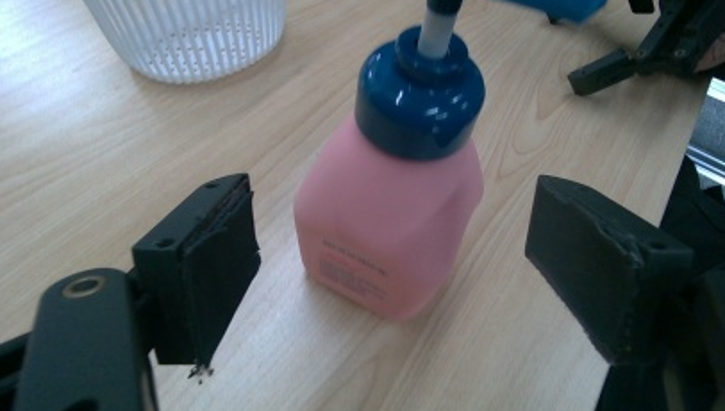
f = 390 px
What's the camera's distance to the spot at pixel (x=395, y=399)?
Approximately 7.2 inches

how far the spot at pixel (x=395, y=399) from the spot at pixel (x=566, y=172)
Approximately 7.3 inches

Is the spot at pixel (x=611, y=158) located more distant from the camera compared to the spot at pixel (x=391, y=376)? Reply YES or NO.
YES

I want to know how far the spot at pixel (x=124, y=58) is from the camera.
Approximately 10.4 inches

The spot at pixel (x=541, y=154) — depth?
Approximately 10.5 inches

